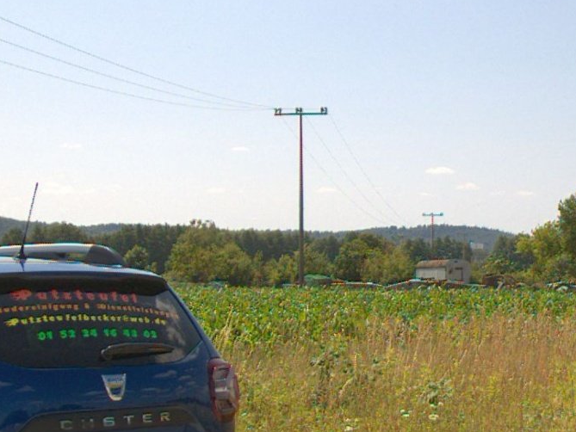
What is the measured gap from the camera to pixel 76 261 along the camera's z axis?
598 cm

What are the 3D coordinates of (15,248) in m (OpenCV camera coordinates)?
(-1.33, 0.15, 6.91)

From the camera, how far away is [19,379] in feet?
17.3

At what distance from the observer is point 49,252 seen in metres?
6.77

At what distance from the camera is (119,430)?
5.48 metres

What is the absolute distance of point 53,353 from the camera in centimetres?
540

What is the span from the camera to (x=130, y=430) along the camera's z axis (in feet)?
18.1

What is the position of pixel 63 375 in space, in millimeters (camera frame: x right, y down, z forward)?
(-859, 585, 5382)

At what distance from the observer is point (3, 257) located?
5997mm

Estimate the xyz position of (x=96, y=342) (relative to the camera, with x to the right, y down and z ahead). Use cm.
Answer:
(-88, 55, 644)

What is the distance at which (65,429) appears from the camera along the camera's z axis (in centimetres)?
538

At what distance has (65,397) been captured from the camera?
17.5 feet
